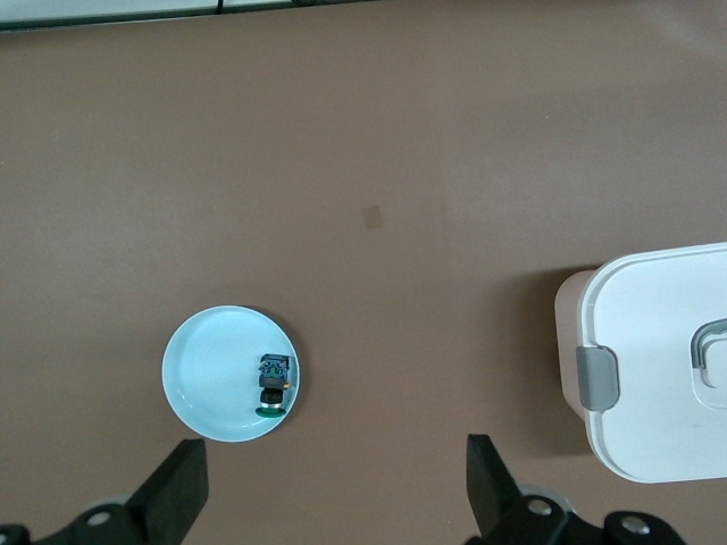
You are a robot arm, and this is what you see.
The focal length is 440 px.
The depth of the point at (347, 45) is 0.573 m.
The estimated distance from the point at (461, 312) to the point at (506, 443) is 0.189 m.
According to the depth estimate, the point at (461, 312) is 0.588 m from the camera.
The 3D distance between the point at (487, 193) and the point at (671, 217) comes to 0.244 m.
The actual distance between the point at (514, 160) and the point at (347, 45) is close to 0.265 m.
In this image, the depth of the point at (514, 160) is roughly 0.575 m.
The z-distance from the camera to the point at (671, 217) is 0.574 m.
